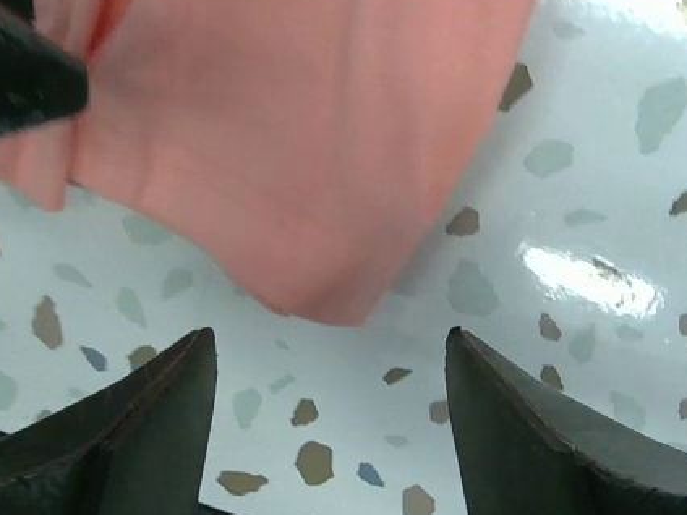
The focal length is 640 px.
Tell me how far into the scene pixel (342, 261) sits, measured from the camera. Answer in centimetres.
Estimated at 18.8 centimetres.

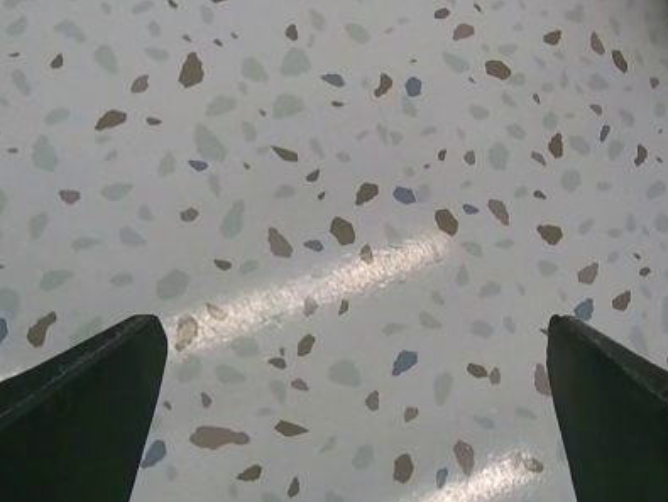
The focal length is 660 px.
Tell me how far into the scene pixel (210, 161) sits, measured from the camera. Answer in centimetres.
Estimated at 40.4 centimetres.

